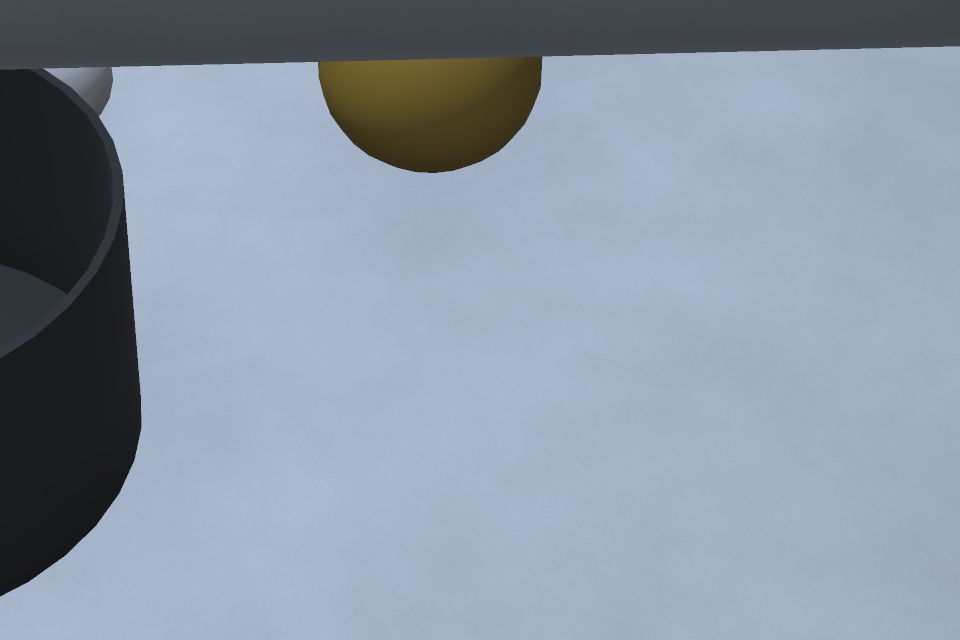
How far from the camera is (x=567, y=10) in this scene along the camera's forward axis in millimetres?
365

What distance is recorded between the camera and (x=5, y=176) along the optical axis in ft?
2.498

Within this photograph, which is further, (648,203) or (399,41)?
(648,203)

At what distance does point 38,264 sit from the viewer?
2.564 feet

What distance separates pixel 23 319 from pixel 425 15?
0.439 metres

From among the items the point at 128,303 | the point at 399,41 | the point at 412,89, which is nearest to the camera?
the point at 399,41

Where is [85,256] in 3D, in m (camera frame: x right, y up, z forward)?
(-0.129, 0.021, 0.757)

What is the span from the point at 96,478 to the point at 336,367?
0.322ft

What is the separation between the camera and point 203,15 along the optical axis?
13.83 inches

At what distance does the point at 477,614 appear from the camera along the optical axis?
69.1cm

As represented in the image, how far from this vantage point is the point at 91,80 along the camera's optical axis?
0.823 metres

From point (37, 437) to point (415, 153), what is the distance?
197 mm

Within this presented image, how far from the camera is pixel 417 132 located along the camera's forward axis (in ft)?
2.606

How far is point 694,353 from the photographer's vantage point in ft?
2.533

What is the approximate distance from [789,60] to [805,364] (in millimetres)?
164

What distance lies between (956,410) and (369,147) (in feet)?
0.723

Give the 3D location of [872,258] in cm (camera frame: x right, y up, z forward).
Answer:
(13.7, 2.1, 80.7)

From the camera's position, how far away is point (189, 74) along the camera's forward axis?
87.4 centimetres

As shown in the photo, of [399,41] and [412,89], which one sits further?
[412,89]

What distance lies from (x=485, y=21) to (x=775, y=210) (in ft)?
1.549

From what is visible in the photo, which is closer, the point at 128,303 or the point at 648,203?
the point at 128,303

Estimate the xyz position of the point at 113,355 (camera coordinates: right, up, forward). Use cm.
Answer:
(-10.9, -1.1, 68.8)

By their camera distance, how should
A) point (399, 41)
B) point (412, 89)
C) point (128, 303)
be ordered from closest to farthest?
point (399, 41), point (128, 303), point (412, 89)
